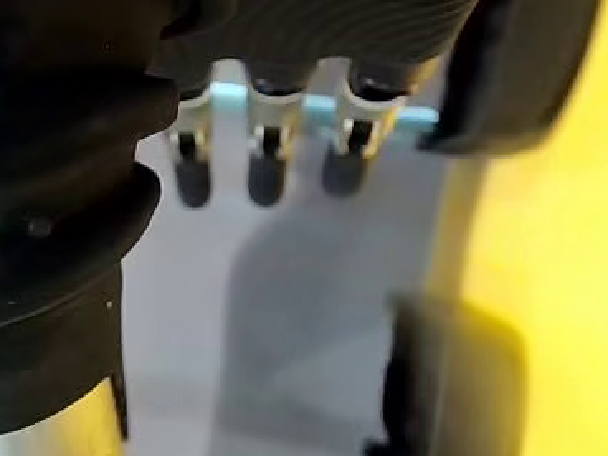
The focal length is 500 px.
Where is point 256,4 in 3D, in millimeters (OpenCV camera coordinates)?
(-8, -37, 85)

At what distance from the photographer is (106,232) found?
61 mm

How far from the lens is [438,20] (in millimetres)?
94

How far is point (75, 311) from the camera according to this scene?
0.07 metres

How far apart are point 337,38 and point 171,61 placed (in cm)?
3.5

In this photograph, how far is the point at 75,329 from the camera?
0.07 metres

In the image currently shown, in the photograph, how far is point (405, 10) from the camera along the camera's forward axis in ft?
0.30

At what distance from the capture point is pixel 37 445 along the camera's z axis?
0.227 feet

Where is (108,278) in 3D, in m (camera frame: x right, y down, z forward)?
(-0.029, 0.007, 0.069)

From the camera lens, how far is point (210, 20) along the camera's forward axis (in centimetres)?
6.8

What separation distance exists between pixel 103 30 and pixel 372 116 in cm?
11.4

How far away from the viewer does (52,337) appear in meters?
0.06

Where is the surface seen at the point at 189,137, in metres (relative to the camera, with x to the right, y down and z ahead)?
(-0.038, -0.030, 0.164)

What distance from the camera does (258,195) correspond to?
0.643 feet
